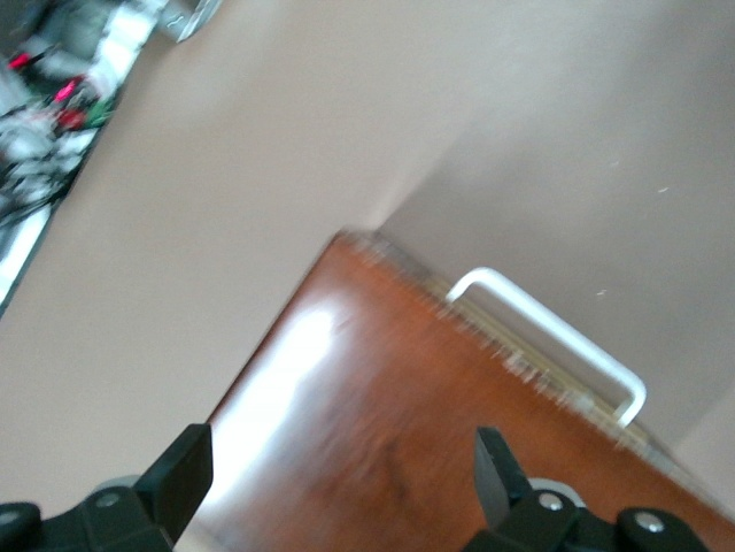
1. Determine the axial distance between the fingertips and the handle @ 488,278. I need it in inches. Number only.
12.9
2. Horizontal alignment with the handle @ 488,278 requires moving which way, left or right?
right
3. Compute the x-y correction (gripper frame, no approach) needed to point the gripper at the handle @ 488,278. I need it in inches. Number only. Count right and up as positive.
(5.5, 1.4)
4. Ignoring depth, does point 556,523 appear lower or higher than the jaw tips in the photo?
lower
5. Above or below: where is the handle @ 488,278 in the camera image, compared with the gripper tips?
above
